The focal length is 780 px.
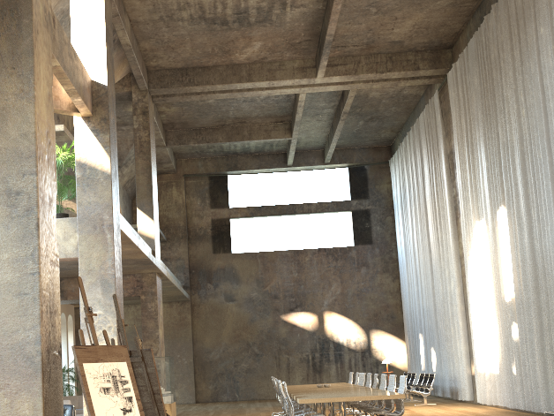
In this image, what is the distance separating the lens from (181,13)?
18.0 meters

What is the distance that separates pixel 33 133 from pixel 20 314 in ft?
4.74

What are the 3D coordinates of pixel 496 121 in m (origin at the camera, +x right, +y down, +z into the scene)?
(4.74, -1.85, 17.59)

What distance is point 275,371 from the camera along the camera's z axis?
94.9ft

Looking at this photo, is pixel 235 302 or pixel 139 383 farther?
pixel 235 302

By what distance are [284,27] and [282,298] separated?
42.1 ft

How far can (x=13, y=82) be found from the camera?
6183mm

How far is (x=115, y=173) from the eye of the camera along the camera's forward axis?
13458 millimetres

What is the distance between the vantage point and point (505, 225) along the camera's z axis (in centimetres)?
1715

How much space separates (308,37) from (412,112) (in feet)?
25.0

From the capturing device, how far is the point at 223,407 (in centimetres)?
2464

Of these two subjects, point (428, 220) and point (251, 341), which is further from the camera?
point (251, 341)

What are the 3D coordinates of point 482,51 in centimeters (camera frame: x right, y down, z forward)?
(460, -348, 1832)

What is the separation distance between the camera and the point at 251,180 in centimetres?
5928

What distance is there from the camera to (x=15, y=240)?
19.4 ft

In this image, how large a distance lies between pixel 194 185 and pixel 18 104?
950 inches

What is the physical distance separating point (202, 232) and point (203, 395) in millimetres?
6211

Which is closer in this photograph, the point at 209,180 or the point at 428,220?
the point at 428,220

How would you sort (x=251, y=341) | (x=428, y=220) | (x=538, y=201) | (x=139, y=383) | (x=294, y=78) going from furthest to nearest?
(x=251, y=341)
(x=428, y=220)
(x=294, y=78)
(x=538, y=201)
(x=139, y=383)

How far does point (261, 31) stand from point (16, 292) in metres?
14.5

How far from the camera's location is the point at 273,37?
19775 millimetres

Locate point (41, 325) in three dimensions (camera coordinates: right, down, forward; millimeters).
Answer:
(-1819, 901, 5803)

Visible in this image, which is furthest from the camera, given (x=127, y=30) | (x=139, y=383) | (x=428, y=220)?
(x=428, y=220)
